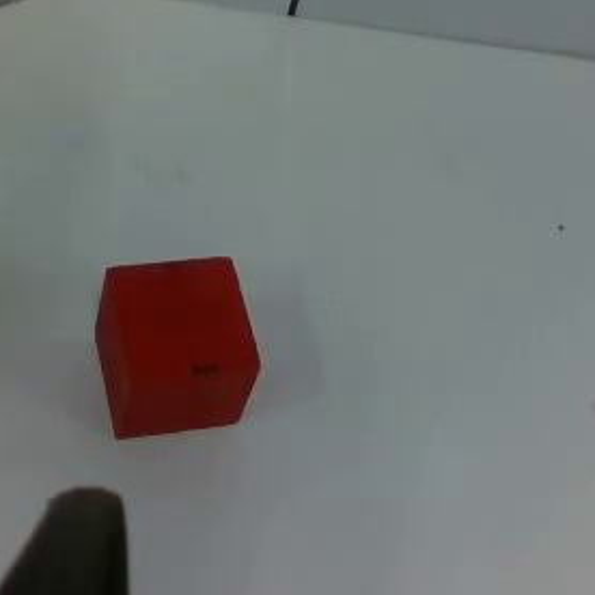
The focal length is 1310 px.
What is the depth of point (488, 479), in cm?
52.0
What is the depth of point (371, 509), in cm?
50.4
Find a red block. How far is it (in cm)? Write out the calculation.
Location: (177, 346)
Opposite edges: (166, 261), (187, 430)
Apparent size = √((187 − 166)² + (430 − 261)²) = 170 px
Actual size ≈ 6.6 cm
Distance from the camera = focal length × actual size / apparent size = 1310 × 6.6 / 170 = 50.9 cm
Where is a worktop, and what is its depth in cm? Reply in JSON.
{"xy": [533, 406], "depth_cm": 54.4}
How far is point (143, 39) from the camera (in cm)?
64.0
